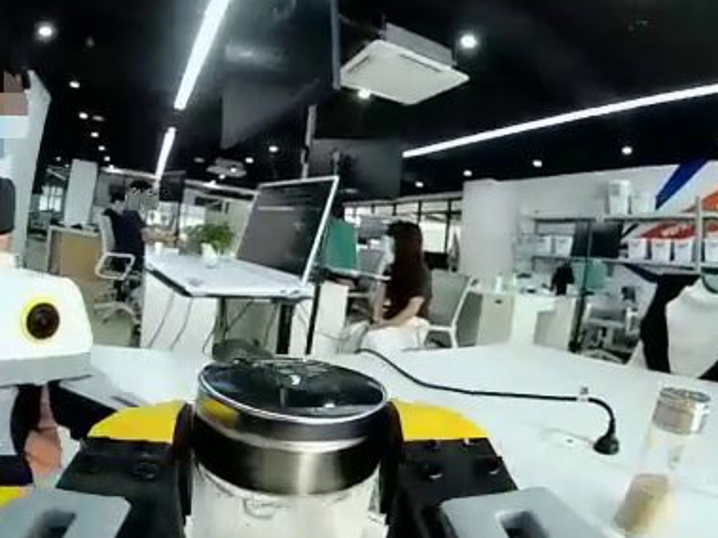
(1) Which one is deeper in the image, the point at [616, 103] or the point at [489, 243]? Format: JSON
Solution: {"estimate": "point at [489, 243]"}
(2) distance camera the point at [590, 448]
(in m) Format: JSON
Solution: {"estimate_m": 0.41}
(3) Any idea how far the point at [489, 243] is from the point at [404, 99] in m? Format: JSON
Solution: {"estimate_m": 2.71}
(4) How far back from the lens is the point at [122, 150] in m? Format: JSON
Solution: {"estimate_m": 5.27}
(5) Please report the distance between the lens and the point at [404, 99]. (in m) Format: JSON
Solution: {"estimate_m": 3.63}
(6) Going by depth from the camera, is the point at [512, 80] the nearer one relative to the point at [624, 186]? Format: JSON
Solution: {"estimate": true}
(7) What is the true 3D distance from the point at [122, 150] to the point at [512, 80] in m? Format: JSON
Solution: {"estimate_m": 5.59}
